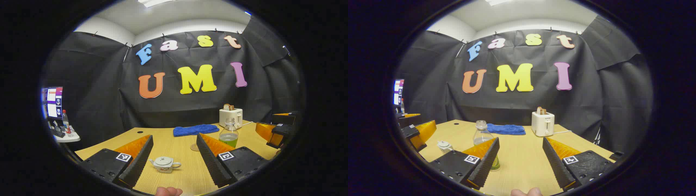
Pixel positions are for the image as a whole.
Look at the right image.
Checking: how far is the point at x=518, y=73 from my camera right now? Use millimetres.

825

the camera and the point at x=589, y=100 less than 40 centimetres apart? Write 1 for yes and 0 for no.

0

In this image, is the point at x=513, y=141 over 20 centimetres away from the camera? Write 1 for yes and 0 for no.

1

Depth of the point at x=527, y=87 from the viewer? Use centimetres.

81.8

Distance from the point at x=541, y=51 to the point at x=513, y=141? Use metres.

0.982

